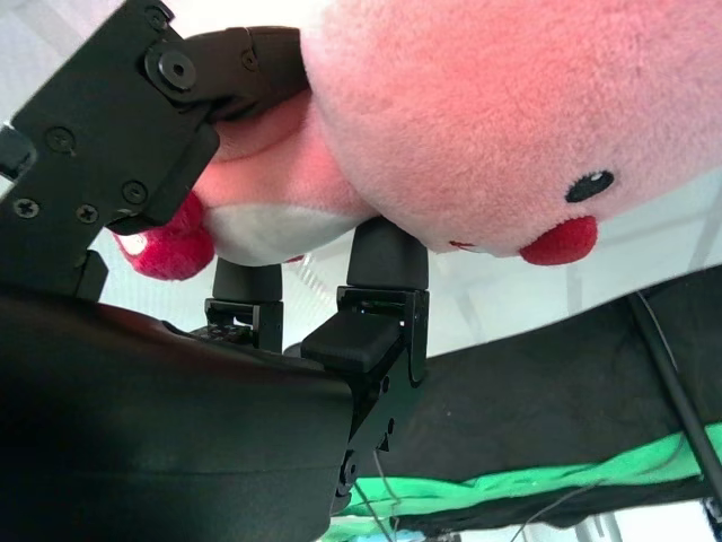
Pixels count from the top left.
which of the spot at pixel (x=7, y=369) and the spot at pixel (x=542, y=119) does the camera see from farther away spot at pixel (x=542, y=119)
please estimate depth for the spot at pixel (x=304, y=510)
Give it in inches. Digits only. 3.2
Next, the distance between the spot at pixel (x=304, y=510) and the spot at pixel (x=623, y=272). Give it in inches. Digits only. 13.3
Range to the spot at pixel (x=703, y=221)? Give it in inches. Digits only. 11.6
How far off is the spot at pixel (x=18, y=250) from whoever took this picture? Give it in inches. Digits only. 2.4
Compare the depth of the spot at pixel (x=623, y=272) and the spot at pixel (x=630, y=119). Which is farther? spot at pixel (x=623, y=272)
